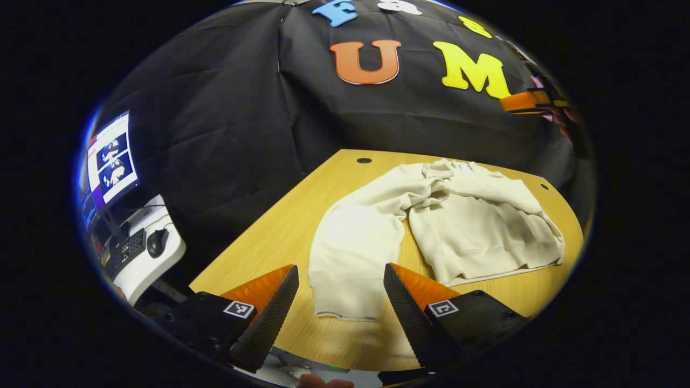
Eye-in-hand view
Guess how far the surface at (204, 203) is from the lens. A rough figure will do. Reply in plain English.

From the lens, the surface at (204, 203) is about 55 centimeters away.

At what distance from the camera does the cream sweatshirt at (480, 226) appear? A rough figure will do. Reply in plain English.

The cream sweatshirt at (480, 226) appears at a camera distance of 23 centimeters.

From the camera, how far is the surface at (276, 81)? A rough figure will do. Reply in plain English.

Along the camera's viewing axis, the surface at (276, 81) is 57 centimeters out.

